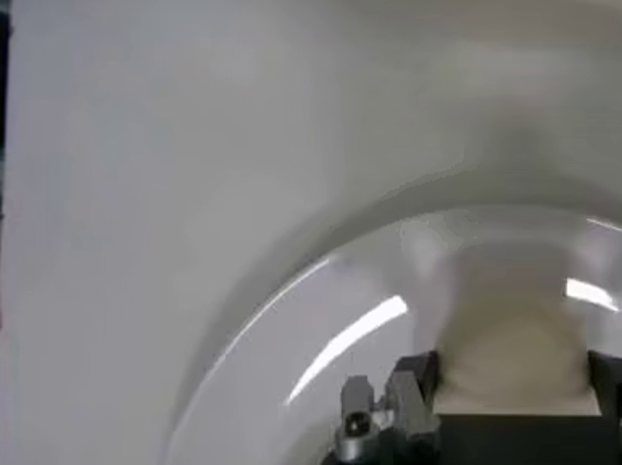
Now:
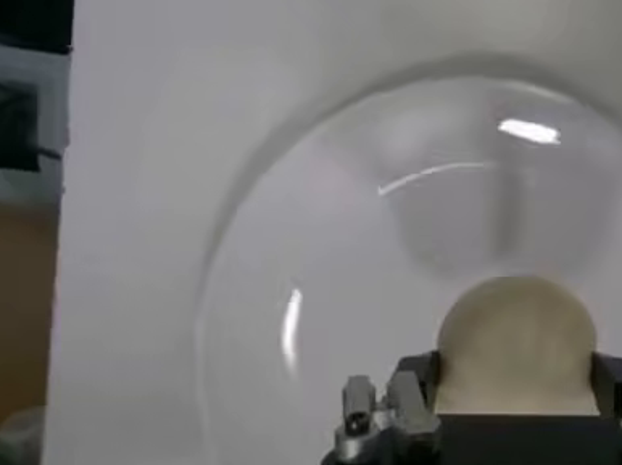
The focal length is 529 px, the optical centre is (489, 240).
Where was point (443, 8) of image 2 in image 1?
[433, 116]
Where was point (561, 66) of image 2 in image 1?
[583, 169]
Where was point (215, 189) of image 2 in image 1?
[174, 361]
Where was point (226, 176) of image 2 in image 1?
[186, 344]
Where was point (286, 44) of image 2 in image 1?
[248, 180]
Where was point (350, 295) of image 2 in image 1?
out of view
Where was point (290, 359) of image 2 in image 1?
out of view
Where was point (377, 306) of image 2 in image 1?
out of view
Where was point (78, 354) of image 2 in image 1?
out of view
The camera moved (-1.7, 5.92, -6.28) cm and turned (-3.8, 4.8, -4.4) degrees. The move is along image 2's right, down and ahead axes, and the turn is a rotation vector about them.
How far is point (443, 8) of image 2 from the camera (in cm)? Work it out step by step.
Same point in image 1: (433, 116)
Lens distortion: small
With the camera's turn undone = (433, 116) rotated by (3.8, -4.8, 4.4) degrees = (398, 71)
Shift in y = 71 - 8 = 63 px
Pixels from centre = 71 - 240 = -169 px
Depth = (focal length * move down - pixels from centre * move ahead) / shift = (529 * 5.92 - (-169) * (-6.28)) / 63 = (3131.68 - 1061.32) / 63 = 2070.36 / 63 = 32.9 cm
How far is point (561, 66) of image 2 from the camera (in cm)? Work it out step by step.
Same point in image 1: (583, 169)
Lens distortion: small
With the camera's turn undone = (583, 169) rotated by (3.8, -4.8, 4.4) degrees = (545, 140)
Shift in y = 140 - 66 = 74 px
Pixels from centre = 140 - 240 = -100 px
Depth = (focal length * move down - pixels from centre * move ahead) / shift = (529 * 5.92 - (-100) * (-6.28)) / 74 = (3131.68 - 628) / 74 = 2503.68 / 74 = 33.8 cm
